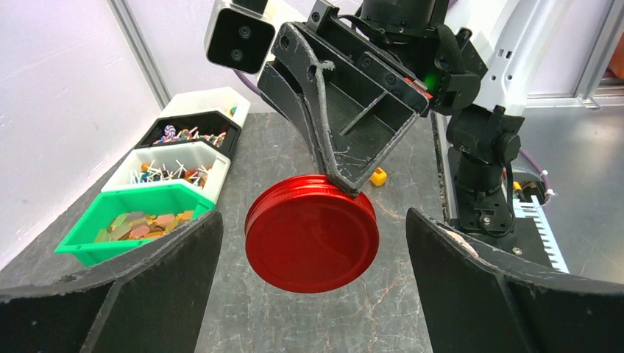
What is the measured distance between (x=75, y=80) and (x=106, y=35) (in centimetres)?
13.9

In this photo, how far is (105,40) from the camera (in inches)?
28.42

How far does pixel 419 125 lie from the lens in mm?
673

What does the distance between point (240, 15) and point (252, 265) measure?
167 millimetres

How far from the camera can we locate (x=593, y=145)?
548mm

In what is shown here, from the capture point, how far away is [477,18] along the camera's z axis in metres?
0.284

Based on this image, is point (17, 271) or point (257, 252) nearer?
point (257, 252)

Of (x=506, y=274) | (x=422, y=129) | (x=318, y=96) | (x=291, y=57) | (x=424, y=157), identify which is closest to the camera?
(x=506, y=274)

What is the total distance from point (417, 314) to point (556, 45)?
0.615 metres

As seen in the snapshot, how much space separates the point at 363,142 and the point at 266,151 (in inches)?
21.09

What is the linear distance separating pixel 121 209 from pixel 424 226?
0.546 meters

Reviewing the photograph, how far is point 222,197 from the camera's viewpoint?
1.913 ft

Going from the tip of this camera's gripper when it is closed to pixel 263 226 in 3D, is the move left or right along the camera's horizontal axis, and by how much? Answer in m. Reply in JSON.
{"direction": "left", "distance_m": 0.021}

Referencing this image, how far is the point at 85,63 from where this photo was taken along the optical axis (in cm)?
68.1

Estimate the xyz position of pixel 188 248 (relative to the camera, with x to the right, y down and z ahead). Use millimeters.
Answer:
(-44, 24, 108)

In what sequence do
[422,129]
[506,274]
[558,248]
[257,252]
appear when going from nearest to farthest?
[506,274] → [257,252] → [558,248] → [422,129]

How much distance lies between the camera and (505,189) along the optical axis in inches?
19.35

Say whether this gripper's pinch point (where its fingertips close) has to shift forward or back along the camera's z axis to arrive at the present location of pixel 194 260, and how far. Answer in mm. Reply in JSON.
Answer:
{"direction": "back", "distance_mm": 35}

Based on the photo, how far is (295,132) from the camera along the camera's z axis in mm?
722

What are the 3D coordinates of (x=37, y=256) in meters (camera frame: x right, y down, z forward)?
(-0.475, 0.134, 0.535)

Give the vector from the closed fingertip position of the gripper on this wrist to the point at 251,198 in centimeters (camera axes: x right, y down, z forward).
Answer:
(-11.5, 2.0, 42.0)

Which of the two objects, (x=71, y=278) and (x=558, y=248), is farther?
(x=558, y=248)

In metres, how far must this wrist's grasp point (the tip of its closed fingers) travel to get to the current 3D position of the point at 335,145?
0.036

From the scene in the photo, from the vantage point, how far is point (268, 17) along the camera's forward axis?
0.737 feet

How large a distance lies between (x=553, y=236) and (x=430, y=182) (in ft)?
0.602

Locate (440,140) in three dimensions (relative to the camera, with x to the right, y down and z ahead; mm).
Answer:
(242, -72, 622)

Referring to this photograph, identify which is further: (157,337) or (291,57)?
(291,57)
